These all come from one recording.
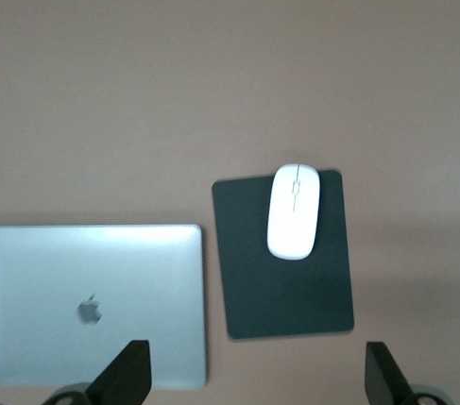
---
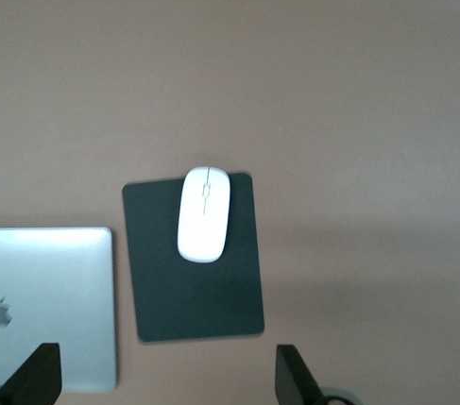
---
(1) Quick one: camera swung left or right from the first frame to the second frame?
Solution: Right
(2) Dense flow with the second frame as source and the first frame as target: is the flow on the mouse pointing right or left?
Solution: Right
